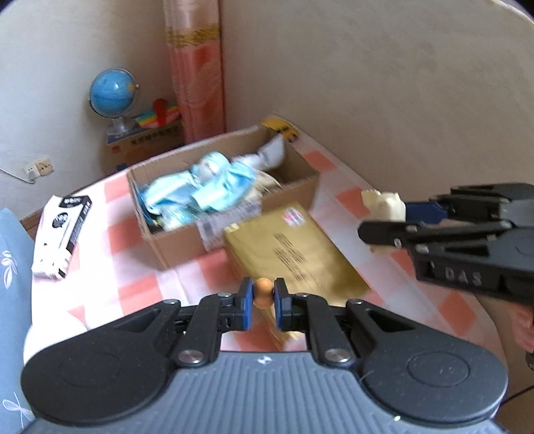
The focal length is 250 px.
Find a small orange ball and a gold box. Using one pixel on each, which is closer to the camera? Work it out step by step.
Small orange ball: pixel (264, 293), depth ≈ 13.2 cm
Gold box: pixel (294, 254), depth ≈ 23.5 cm
Depths: 13.2 < 23.5
Answer: small orange ball
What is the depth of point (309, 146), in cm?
46.6
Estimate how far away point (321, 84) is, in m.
0.404
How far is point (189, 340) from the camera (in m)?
0.066
